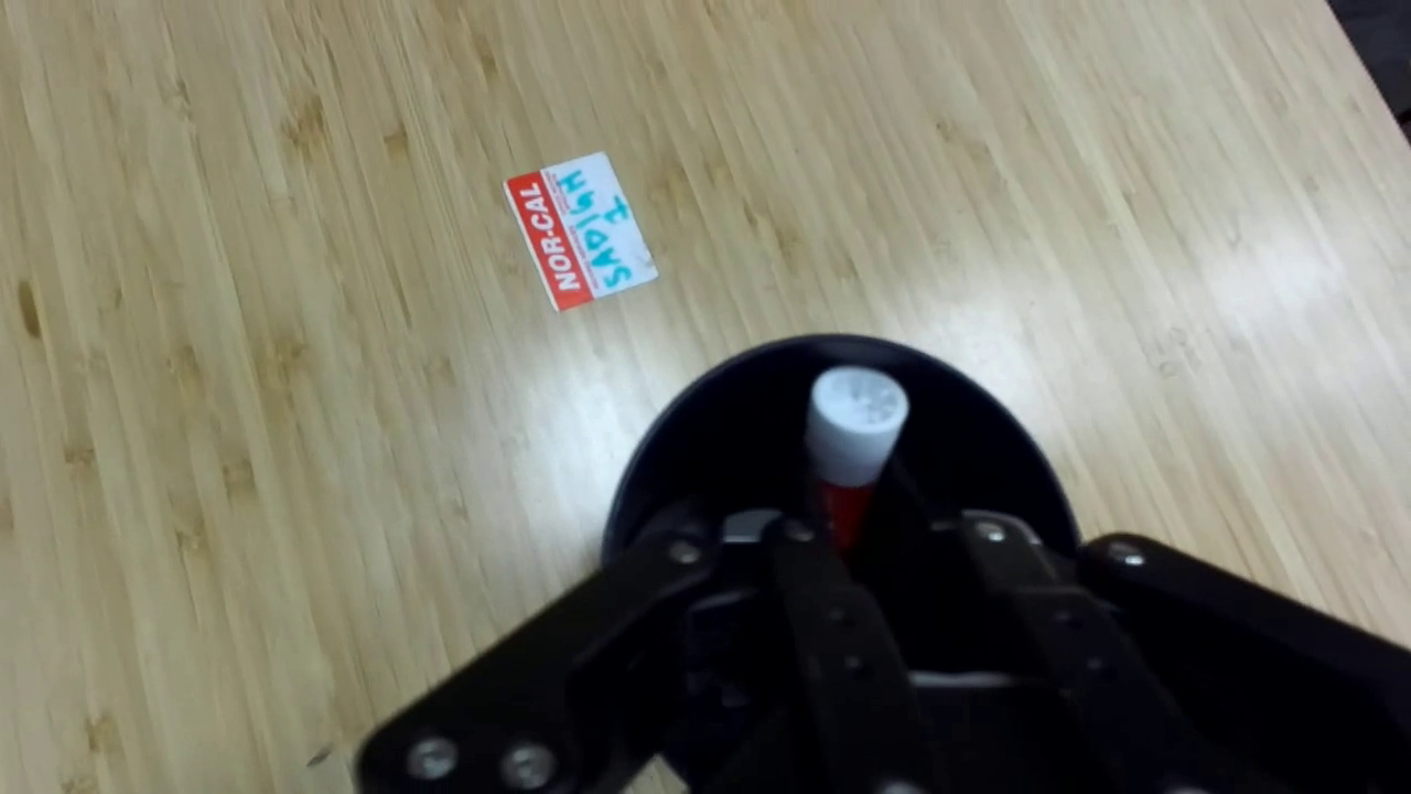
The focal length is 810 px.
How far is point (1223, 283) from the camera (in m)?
0.31
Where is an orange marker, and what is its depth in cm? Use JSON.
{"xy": [852, 458], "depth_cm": 15.2}
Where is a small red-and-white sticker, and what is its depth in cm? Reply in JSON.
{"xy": [580, 232], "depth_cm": 27.4}
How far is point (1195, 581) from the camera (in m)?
0.11
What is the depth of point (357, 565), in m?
0.24
